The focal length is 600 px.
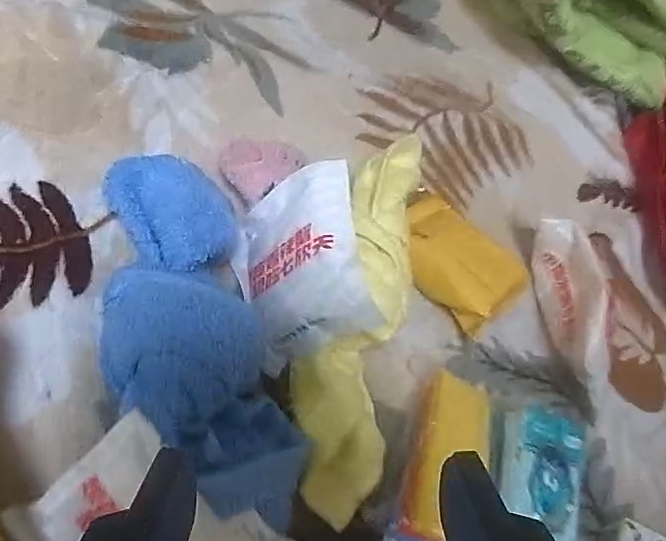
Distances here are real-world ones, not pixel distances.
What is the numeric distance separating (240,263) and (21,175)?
108mm

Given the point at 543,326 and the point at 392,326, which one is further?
the point at 543,326

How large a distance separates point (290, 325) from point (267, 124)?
133 mm

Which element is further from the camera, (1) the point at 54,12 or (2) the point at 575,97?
(2) the point at 575,97

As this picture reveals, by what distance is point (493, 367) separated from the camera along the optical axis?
30.2cm

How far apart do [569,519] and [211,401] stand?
0.18 meters

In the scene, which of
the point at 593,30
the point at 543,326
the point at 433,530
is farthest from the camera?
the point at 593,30

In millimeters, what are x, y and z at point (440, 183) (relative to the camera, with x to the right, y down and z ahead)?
(67, -54, 363)

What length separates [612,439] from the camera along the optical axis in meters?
0.32

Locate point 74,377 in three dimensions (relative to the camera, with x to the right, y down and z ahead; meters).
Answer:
(-0.097, 0.039, 0.206)

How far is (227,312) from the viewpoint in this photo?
8.02 inches

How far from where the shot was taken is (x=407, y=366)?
280mm

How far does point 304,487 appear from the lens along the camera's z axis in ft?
0.72

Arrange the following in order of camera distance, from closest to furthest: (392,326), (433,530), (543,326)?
(433,530)
(392,326)
(543,326)

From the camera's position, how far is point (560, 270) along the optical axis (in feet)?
1.09

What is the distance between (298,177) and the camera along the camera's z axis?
0.24 metres

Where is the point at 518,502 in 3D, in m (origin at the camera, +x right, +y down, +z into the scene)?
(0.079, 0.096, 0.228)

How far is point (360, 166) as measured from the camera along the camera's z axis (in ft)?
1.09

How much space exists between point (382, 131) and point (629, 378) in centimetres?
22.4

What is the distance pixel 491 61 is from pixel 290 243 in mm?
322

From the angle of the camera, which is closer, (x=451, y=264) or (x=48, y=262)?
(x=48, y=262)

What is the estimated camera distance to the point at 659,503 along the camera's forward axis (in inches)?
12.00

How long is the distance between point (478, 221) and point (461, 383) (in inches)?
5.15
